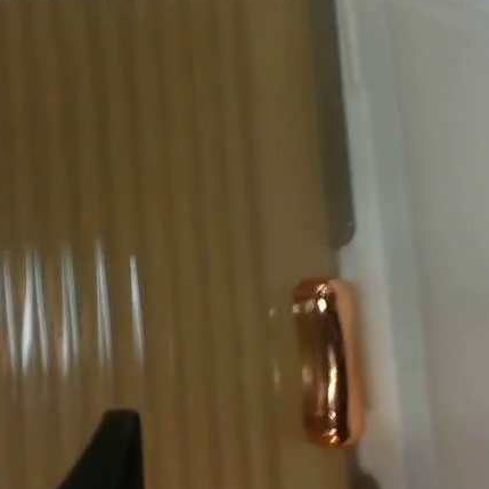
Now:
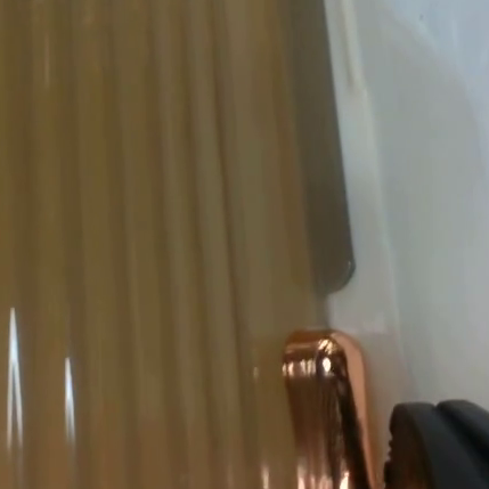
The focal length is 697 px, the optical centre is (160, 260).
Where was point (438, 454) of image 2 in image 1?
on the gripper
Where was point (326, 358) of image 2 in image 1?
[322, 298]
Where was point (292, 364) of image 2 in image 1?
[299, 304]
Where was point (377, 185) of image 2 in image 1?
[370, 161]
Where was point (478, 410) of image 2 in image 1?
on the gripper
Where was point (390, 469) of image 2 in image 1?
on the gripper
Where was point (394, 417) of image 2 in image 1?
on the gripper
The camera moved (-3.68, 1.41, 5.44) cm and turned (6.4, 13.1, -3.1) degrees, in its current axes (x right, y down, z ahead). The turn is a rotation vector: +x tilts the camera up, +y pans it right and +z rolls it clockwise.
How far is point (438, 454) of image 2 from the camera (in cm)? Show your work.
Match in image 1: it moves with the camera, so can't triangulate
Depth by eye ≈ 9.7 cm
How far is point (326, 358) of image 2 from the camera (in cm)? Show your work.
Match in image 1: (322, 298)
Lens distortion: small
With the camera's turn undone = (322, 298) rotated by (-6.4, -13.1, 3.1) degrees = (156, 380)
Parallax in x = 156 - 326 = -170 px
Pixels from centre = 156 - 160 = -4 px
Depth = (focal length * move right - pixels from centre * move ahead) / parallax = (697 * (-3.68) - (-4) * 5.44) / (-170) = (-2564.96 - (-21.76)) / (-170) = -2543.2 / (-170) = 15.0 cm
